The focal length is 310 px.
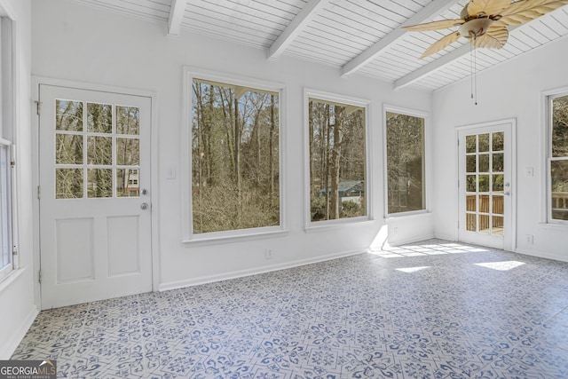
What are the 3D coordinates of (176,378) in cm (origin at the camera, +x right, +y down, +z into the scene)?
(-63, 111, 181)

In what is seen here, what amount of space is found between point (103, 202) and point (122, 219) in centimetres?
23

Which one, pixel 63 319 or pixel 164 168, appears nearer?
pixel 63 319

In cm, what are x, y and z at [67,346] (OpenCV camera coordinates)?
(-152, 111, 217)

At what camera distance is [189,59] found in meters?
3.37

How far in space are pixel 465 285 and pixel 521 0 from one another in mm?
2675

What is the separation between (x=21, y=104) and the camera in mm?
2398

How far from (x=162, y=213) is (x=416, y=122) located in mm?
4664

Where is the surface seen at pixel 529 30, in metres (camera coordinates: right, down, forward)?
(3.16, -2.04, 3.96)

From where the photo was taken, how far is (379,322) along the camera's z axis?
2.50 meters

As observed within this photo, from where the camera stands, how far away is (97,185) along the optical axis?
2955 mm

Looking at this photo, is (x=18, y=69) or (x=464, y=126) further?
(x=464, y=126)

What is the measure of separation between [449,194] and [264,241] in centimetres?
372

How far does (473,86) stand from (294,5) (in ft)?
12.0

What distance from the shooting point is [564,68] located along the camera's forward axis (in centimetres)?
414

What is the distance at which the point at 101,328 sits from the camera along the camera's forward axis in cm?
242

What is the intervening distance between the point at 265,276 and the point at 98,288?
1.74 meters

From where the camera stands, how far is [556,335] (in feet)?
7.37

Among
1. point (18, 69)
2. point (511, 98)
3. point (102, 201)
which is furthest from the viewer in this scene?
point (511, 98)

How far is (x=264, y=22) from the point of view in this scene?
3.39 metres

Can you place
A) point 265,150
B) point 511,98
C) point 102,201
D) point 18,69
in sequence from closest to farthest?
1. point 18,69
2. point 102,201
3. point 265,150
4. point 511,98

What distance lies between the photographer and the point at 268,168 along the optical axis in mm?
3998

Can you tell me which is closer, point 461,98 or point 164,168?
point 164,168
